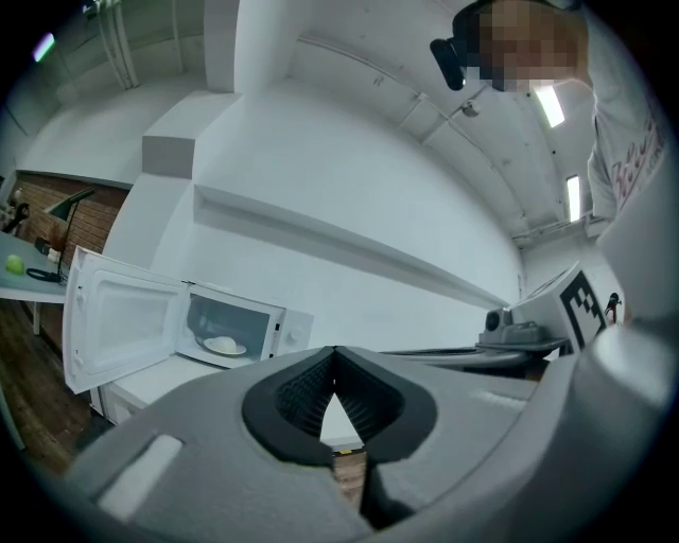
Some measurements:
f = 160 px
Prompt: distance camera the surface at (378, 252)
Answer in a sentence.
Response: It's roughly 1.102 m from the lens.

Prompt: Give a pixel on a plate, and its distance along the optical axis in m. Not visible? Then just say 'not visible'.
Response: (239, 351), 0.465 m

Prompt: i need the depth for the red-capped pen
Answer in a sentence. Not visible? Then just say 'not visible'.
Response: not visible

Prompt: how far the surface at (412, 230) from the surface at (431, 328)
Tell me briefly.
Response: 0.838 m or so.

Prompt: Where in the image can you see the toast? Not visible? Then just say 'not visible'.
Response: not visible

